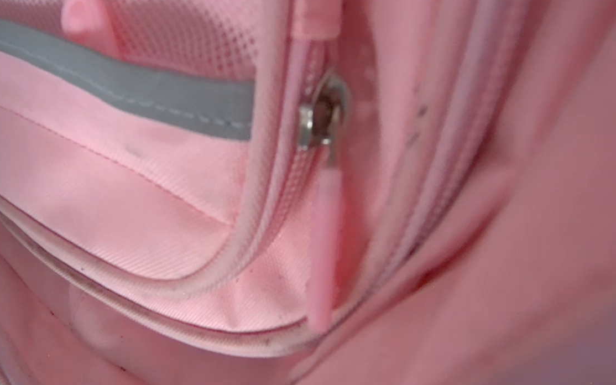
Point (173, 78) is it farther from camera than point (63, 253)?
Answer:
No.
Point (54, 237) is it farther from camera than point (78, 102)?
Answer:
Yes.
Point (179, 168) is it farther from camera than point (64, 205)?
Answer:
No.
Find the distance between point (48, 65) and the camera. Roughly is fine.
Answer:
Approximately 10 cm.
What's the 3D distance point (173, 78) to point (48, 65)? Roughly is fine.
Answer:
Approximately 5 cm.
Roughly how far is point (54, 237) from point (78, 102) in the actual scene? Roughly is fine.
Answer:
Approximately 6 cm.
